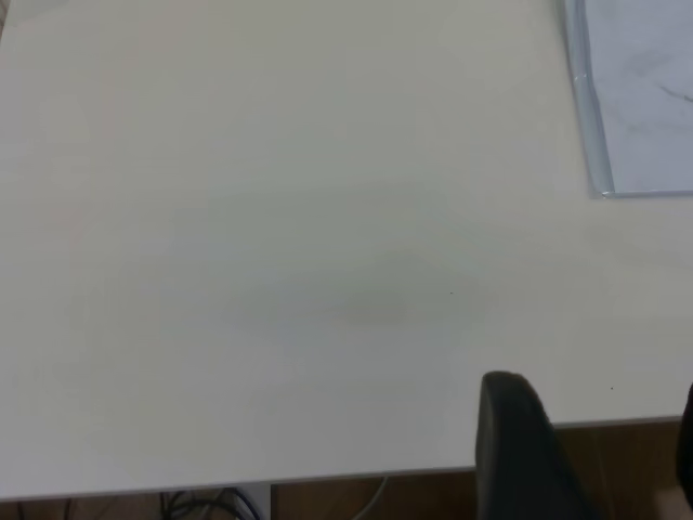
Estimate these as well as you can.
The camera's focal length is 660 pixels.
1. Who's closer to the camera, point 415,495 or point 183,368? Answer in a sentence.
For point 415,495 versus point 183,368, closer to the camera is point 183,368.
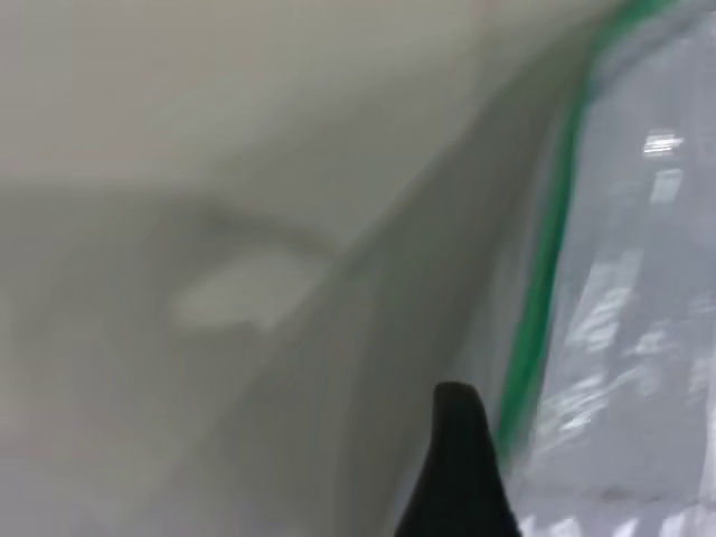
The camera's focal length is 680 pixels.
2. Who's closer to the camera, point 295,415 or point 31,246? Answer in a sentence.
For point 295,415 versus point 31,246, closer to the camera is point 31,246.
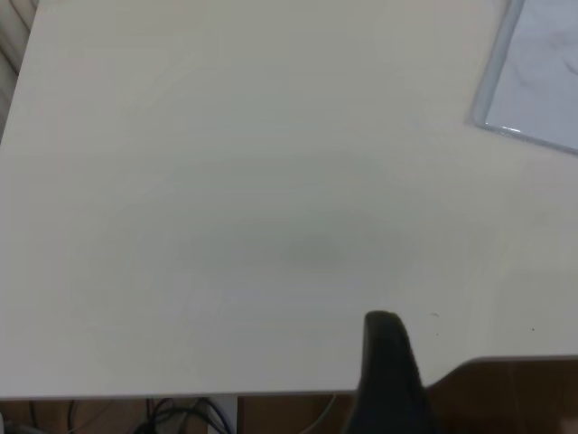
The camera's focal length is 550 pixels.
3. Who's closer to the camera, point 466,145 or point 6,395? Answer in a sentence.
For point 466,145 versus point 6,395, closer to the camera is point 6,395.
